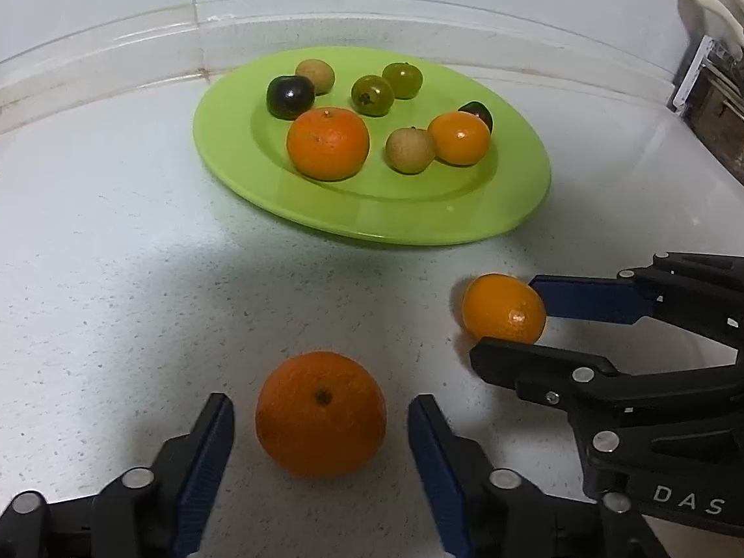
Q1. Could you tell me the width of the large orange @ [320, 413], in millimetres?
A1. 38 mm

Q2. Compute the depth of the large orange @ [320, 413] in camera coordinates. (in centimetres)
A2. 10.4 cm

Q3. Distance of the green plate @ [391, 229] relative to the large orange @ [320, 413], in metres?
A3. 0.091 m

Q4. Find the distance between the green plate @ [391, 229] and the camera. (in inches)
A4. 6.5 in

